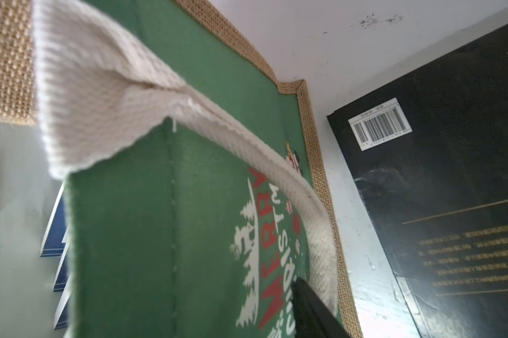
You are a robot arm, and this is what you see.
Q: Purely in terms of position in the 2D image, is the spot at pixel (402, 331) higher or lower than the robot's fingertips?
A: lower
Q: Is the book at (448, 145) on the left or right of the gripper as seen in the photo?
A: right
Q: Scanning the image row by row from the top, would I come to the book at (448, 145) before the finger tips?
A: yes
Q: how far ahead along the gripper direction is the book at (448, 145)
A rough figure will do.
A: 10 centimetres
